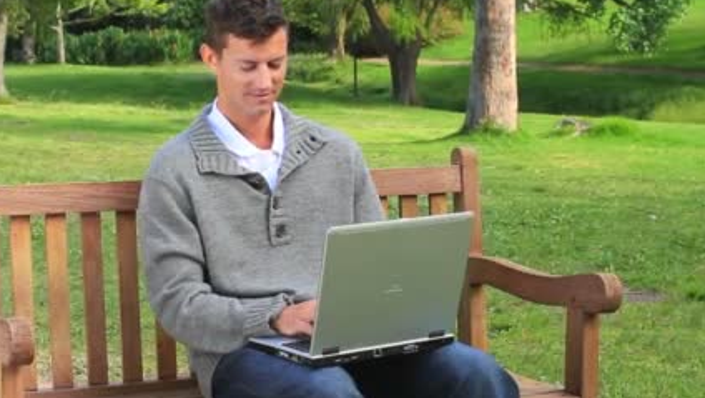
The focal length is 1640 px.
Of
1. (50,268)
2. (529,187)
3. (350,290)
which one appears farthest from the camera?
(529,187)

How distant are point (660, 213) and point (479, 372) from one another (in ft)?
30.8

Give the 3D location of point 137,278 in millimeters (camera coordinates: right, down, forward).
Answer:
(-639, 237, 4862)

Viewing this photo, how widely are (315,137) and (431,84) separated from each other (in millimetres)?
39331

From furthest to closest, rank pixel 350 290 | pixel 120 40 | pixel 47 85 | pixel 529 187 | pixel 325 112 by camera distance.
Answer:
pixel 120 40 → pixel 47 85 → pixel 325 112 → pixel 529 187 → pixel 350 290

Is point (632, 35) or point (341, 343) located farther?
point (632, 35)

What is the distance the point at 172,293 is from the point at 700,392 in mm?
3318

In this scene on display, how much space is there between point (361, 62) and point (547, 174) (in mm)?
33491

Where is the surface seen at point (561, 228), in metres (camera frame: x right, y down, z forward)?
(1.56, 0.22, 12.33)

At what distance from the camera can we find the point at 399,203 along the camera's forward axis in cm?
524

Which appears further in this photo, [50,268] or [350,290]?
[50,268]

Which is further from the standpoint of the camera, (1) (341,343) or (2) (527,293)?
(2) (527,293)

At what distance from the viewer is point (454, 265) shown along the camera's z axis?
419cm

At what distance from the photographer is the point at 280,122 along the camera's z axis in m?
4.56

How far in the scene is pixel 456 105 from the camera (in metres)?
39.5

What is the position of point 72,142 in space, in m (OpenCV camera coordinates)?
(-3.69, -0.74, 21.53)

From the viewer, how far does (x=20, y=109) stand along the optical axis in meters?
31.1

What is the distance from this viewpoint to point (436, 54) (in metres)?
54.4

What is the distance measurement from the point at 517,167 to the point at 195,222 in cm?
1358

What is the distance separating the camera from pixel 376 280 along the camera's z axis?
399cm

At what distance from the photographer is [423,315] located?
4.18 meters

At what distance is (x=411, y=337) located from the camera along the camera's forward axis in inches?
165

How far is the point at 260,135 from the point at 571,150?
15.4m
